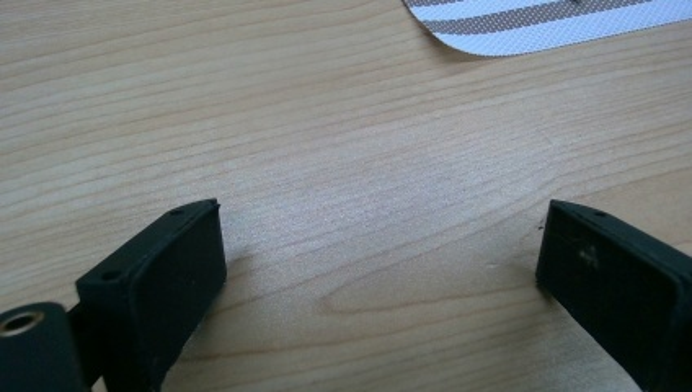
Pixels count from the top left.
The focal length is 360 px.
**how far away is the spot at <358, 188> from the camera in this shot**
11.3 cm.

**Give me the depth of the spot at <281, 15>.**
15.0 cm.

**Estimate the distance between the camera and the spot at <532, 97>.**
13.0 cm.

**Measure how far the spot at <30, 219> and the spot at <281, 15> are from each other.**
11.6 cm.

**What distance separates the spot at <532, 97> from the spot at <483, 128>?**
2.5 cm.

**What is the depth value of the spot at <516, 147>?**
12.0 cm.

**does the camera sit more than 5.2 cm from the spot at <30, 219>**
Yes.

